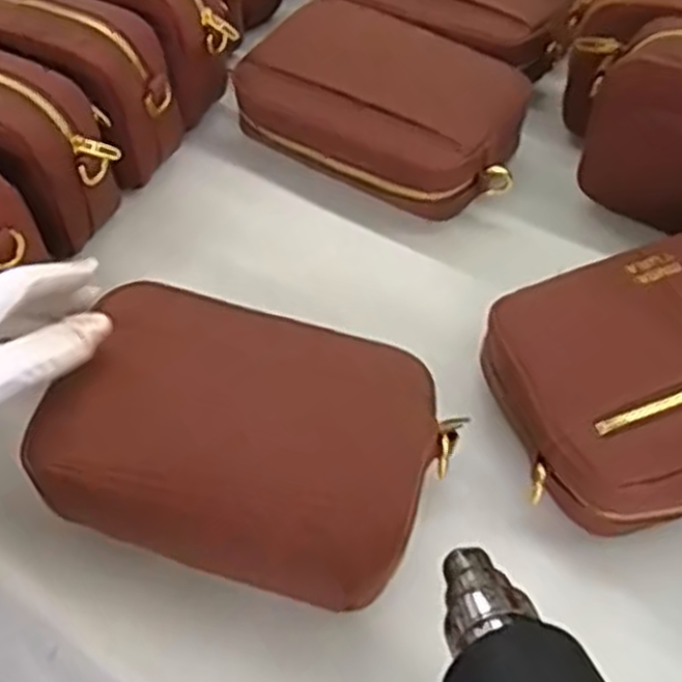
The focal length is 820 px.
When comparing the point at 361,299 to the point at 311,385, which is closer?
the point at 311,385

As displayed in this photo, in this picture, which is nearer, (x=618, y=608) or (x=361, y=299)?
(x=618, y=608)

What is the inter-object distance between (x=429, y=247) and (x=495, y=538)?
192 millimetres

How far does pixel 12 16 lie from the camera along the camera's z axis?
0.496 metres

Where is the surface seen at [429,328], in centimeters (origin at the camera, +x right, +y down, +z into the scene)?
(5.4, -1.0, 51.7)

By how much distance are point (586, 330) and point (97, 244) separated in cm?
32.0

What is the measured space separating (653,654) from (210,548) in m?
0.207

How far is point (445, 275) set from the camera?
1.754ft

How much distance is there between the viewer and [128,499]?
40.0 cm

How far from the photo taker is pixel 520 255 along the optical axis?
54.0 cm

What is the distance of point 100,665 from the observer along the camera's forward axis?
0.406 m

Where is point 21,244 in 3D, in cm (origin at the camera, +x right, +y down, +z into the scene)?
(-18.2, -5.5, 45.2)

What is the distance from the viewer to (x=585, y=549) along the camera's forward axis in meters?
0.438

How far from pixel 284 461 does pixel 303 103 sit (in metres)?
0.249

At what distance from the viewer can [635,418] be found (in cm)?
41.0

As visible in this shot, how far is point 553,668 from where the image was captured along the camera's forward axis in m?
0.289

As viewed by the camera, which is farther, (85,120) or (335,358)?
(85,120)

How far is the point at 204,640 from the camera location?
407 millimetres

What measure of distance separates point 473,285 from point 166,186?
0.743 ft

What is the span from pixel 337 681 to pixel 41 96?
0.356 meters

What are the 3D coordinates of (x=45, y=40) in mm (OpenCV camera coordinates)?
(-189, -191, 491)
